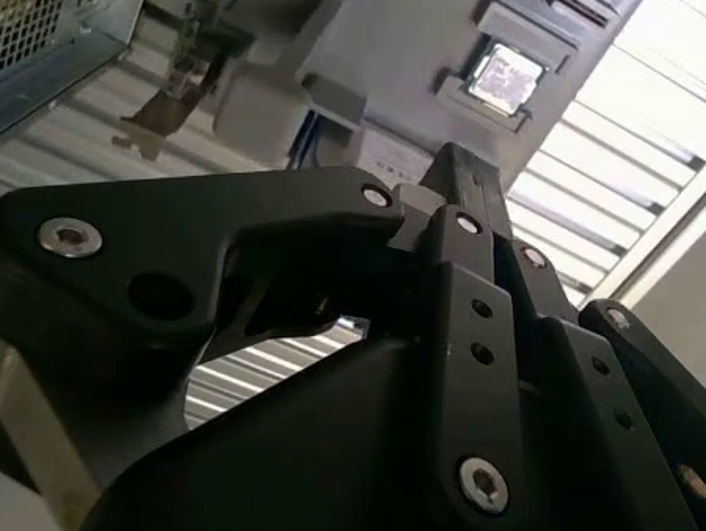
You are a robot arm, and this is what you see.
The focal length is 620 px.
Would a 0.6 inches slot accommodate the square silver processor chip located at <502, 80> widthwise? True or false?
False
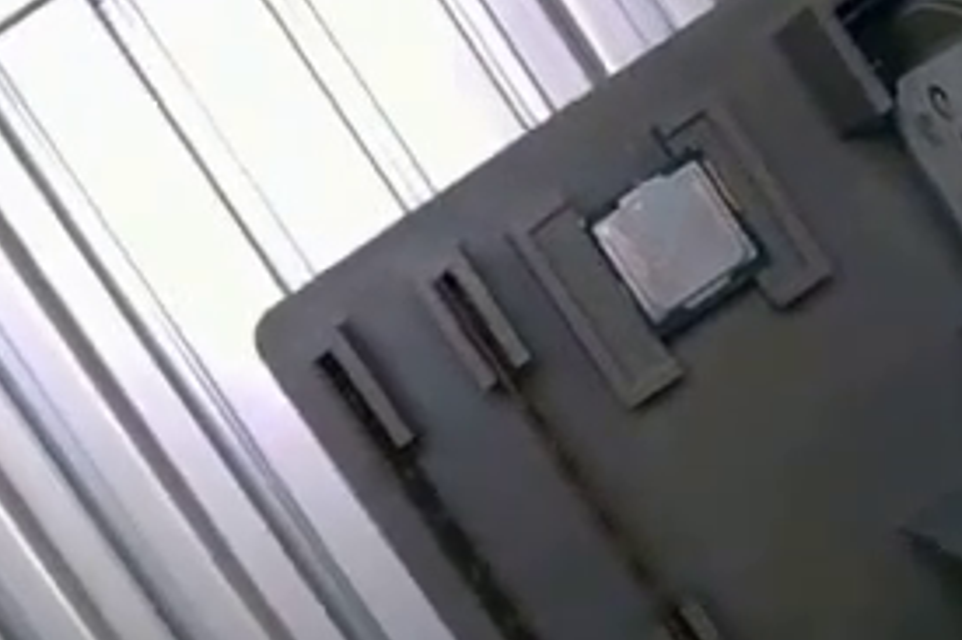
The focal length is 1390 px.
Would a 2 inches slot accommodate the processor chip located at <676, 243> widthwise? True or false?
True
